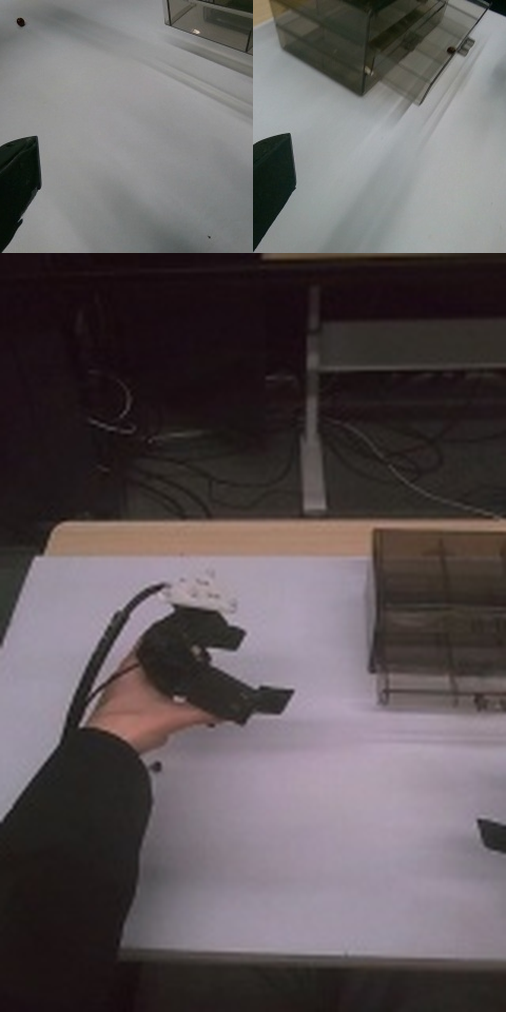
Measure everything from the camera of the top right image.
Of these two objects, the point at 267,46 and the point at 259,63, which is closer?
the point at 259,63

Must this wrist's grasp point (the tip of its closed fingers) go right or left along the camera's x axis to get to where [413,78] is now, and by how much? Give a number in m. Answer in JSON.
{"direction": "right", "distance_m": 0.020}

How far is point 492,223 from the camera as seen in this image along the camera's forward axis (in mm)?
210

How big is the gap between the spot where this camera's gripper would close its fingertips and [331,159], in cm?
13.2

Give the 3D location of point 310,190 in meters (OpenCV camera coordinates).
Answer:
(-0.062, 0.058, 0.207)

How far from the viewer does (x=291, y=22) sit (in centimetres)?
25.8

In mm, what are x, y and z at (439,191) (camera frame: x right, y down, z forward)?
(58, 63, 221)

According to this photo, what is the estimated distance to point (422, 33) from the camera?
33.3 cm

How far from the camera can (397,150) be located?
0.796 ft

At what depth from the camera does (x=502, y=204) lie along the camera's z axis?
0.729 feet

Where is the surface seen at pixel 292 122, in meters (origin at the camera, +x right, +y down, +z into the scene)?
(-0.092, -0.004, 0.244)

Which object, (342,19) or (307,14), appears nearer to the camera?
(342,19)

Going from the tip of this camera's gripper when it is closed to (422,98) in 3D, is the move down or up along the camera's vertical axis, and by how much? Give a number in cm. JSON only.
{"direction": "up", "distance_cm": 3.5}

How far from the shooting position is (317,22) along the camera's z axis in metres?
0.234

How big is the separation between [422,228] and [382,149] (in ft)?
0.279

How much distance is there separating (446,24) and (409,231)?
1.117 ft

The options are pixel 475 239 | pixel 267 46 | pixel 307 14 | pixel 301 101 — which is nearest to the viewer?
pixel 475 239

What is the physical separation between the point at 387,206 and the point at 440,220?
0.163ft

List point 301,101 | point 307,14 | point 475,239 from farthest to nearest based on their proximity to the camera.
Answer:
1. point 301,101
2. point 307,14
3. point 475,239

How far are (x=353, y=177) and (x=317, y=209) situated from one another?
1.65 inches

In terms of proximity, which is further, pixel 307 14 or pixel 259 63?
pixel 259 63

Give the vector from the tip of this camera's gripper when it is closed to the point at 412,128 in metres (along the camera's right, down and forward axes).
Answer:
(0.025, -0.005, 0.149)

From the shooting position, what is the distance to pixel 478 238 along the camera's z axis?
20.0 cm

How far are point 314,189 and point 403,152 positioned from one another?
0.095 metres

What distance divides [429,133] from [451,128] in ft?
0.100

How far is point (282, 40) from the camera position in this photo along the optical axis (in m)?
0.293

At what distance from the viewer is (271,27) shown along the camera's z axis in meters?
0.329
